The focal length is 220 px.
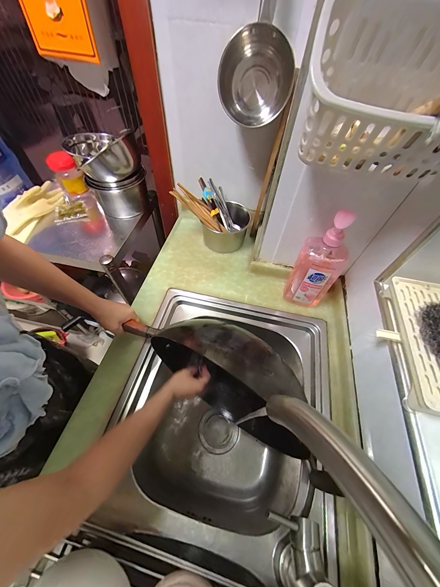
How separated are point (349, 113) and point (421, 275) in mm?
322

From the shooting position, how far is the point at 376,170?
302 mm

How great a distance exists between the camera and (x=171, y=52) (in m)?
0.521

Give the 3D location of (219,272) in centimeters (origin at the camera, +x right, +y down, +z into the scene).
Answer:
(-0.2, -6.3, 65.7)

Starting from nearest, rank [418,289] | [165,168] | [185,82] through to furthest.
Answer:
[418,289] → [185,82] → [165,168]

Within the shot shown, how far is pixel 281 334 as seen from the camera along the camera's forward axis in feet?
1.895

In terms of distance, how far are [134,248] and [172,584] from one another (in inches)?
48.84

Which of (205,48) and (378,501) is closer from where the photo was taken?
(378,501)

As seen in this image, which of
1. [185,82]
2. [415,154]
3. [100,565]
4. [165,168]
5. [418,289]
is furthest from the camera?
[165,168]

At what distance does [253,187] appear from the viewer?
0.709 metres

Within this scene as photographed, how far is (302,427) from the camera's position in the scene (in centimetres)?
15.4

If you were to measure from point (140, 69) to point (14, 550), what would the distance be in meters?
0.860

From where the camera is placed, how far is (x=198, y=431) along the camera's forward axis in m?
0.611

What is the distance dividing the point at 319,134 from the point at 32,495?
51.5 cm

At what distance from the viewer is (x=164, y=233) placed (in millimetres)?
985

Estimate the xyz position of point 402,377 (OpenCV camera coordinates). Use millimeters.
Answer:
(277, 128, 335)

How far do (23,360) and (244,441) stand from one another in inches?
22.82

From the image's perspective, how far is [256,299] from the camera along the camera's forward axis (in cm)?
60.8

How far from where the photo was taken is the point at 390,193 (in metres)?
0.350

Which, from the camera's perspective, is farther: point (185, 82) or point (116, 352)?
point (185, 82)

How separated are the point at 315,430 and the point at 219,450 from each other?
557mm

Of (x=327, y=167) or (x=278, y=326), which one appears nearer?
(x=327, y=167)

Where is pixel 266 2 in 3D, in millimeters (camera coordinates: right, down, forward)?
(88, -547, 415)
